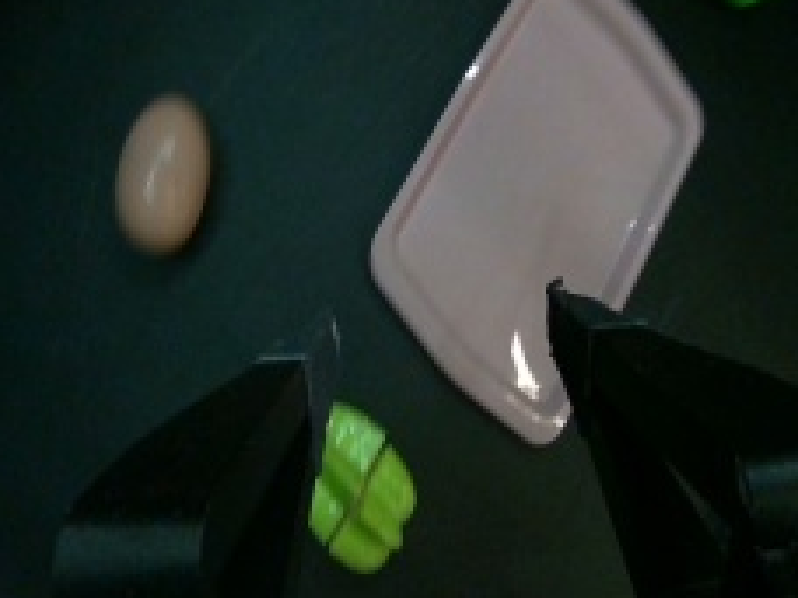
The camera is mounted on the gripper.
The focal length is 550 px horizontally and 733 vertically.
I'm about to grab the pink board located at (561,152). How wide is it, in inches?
Around 5.7 in across.

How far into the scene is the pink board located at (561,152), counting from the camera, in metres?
Somewhere near 0.332 m.

